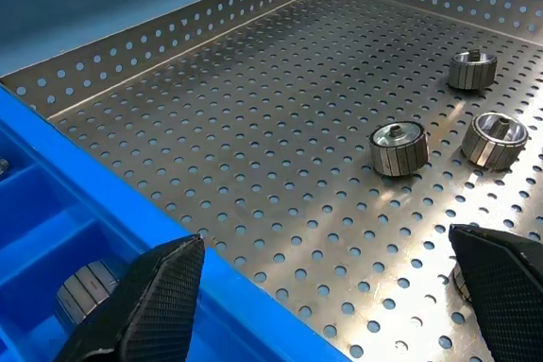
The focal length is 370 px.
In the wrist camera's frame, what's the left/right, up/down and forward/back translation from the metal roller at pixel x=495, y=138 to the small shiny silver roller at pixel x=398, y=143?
left 0.067m, down 0.004m, back 0.006m
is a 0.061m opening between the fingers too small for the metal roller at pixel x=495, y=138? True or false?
false
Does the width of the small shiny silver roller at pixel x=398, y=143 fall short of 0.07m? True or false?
true
